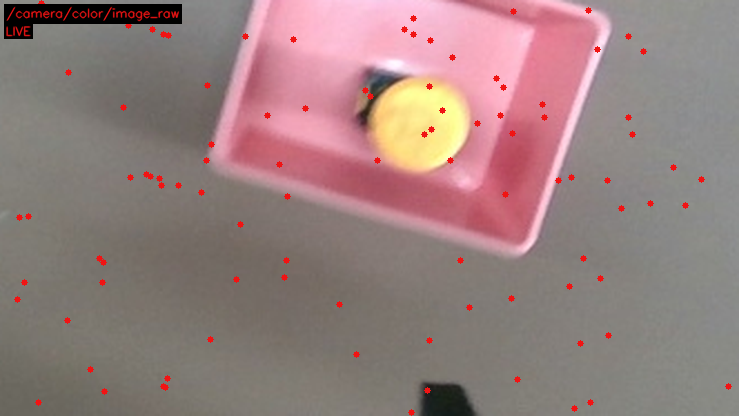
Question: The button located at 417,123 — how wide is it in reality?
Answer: ~4.1 cm

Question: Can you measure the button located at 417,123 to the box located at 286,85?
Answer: ~10.0 cm

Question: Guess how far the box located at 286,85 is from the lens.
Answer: ~43.5 cm

